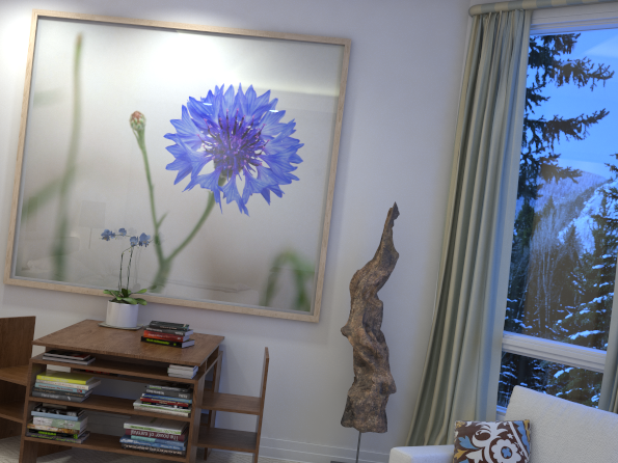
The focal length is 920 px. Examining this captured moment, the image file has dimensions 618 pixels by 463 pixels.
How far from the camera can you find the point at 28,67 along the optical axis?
4761 millimetres

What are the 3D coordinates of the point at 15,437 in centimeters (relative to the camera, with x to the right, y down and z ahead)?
(-147, 104, 453)

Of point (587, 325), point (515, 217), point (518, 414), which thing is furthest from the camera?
point (515, 217)

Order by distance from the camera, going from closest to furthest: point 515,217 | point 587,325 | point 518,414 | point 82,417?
point 518,414 → point 82,417 → point 587,325 → point 515,217

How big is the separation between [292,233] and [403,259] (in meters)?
0.58

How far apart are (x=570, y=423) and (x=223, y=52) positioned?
8.35ft

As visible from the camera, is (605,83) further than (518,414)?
Yes

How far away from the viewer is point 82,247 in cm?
479

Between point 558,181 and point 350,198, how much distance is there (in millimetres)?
1020

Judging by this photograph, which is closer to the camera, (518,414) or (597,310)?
(518,414)

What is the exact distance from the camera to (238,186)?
4765mm

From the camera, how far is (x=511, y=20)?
4476 mm

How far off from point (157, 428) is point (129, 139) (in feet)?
5.30

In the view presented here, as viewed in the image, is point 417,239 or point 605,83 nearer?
point 605,83

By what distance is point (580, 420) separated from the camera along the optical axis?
3319 millimetres

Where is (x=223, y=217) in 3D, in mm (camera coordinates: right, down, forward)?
(-444, -73, 4768)

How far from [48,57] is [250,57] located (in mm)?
1074

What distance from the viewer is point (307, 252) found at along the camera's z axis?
4.76 metres

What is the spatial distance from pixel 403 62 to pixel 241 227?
1.18m

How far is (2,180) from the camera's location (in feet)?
15.8

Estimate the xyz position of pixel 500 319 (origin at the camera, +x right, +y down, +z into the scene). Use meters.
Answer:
(0.91, 0.42, 4.47)

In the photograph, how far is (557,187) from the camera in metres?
4.41

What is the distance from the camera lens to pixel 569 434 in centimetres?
332
